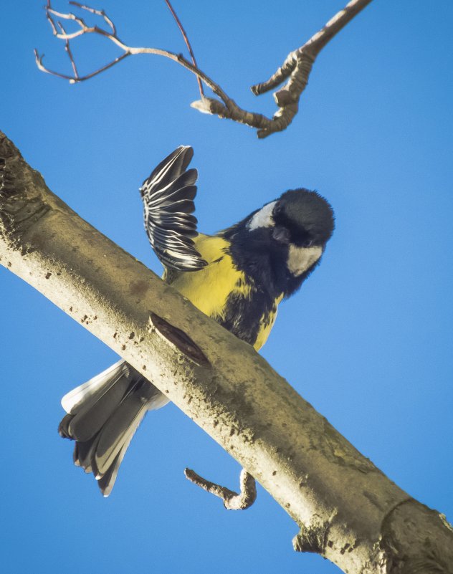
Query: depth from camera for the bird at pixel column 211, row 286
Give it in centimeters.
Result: 34.0 centimetres
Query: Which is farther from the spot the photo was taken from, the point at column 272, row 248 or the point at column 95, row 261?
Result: the point at column 272, row 248
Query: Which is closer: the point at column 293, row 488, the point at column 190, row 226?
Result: the point at column 293, row 488
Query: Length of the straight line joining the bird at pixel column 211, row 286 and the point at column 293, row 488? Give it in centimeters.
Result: 13.4 centimetres
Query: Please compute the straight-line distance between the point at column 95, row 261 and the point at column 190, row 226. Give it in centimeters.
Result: 5.8 centimetres
